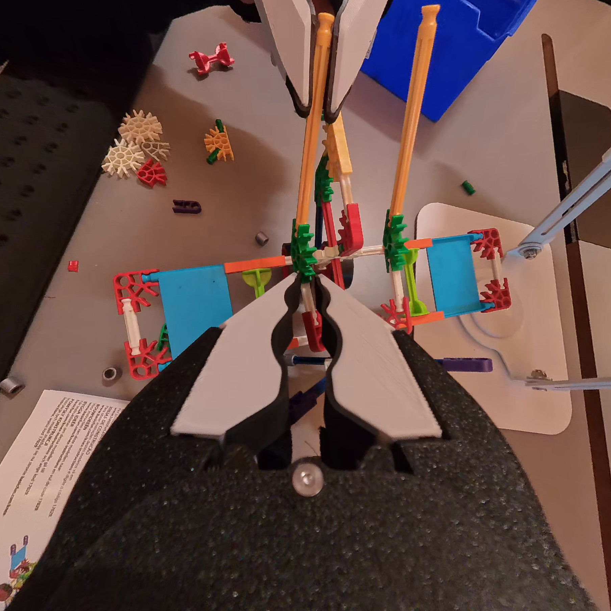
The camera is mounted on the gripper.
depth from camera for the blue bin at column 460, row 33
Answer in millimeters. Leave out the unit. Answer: 254
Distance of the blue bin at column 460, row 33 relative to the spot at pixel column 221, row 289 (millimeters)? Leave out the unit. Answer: 329
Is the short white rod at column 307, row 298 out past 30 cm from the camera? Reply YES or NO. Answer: NO
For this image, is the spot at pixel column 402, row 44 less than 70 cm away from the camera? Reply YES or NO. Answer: YES
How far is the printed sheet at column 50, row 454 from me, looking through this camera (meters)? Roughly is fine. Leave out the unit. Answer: 0.18
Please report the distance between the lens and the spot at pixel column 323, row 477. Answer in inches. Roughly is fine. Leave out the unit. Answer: 2
